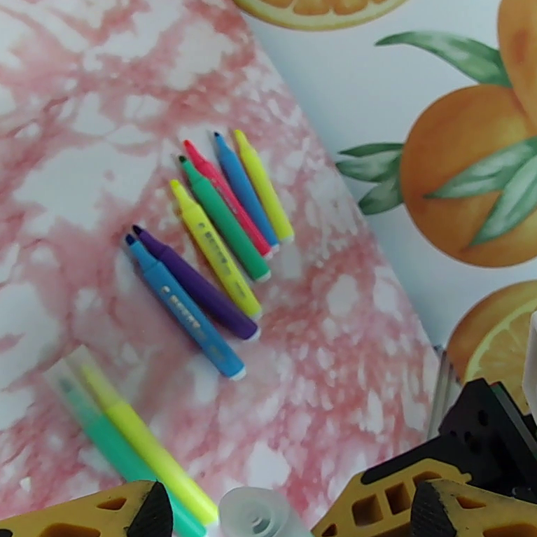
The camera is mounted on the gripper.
1. Relative to the teal-green plastic marker at [236, 240], how far left/right, up/down and forward/back is the yellow marker at [193, 215], using the camera's directions? [centimeters]
Left by 2.9 cm; up by 1.7 cm; back by 3.1 cm
2. The gripper should line up with the blue pen at [171, 295]; which way should it move sideways?
Left
